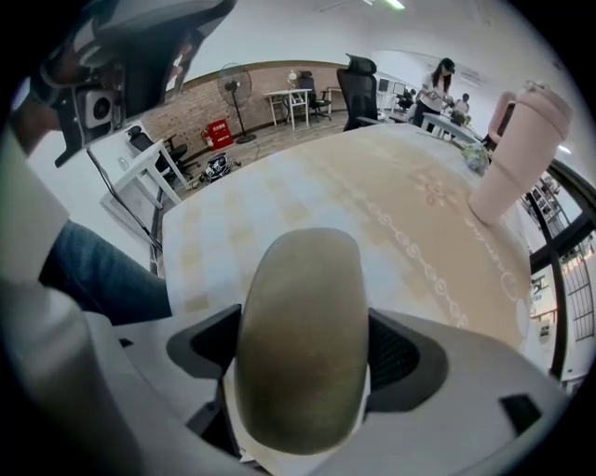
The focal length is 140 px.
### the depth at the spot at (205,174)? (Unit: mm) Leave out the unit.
1597

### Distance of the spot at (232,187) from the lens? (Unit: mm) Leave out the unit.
229

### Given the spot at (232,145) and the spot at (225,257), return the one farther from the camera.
spot at (232,145)

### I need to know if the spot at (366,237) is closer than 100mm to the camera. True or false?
False.

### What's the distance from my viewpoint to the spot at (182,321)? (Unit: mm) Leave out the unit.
117

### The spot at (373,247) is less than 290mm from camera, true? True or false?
True.

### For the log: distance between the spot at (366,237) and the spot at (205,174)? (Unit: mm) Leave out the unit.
2174

